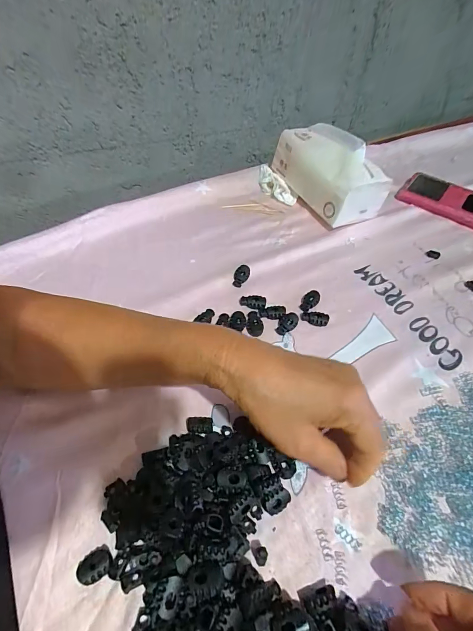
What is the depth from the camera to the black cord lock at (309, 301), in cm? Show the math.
Edges: (299, 307), (319, 293)
Physical span across the view ~ 2.8 cm
Apparent span = sqrt((319 - 299)**2 + (307 - 293)**2) = 24 px
Focal length ~ 340 px
Distance = focal length * physical span / apparent span = 340 * 2.8 / 24 = 39.7 cm
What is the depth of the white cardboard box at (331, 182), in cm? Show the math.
Edges: (285, 129), (376, 215)
Physical span across the view ~ 18.3 cm
Apparent span = sqrt((376 - 285)**2 + (215 - 129)**2) = 125 px
Distance = focal length * physical span / apparent span = 340 * 18.3 / 125 = 49.8 cm
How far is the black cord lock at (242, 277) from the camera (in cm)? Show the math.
Edges: (248, 266), (233, 286)
Physical span across the view ~ 3.0 cm
Apparent span = sqrt((248 - 233)**2 + (286 - 266)**2) = 25 px
Distance = focal length * physical span / apparent span = 340 * 3.0 / 25 = 40.8 cm
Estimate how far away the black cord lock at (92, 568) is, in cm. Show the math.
Edges: (77, 579), (111, 553)
Physical span across the view ~ 3.0 cm
Apparent span = sqrt((111 - 77)**2 + (579 - 553)**2) = 43 px
Distance = focal length * physical span / apparent span = 340 * 3.0 / 43 = 23.7 cm
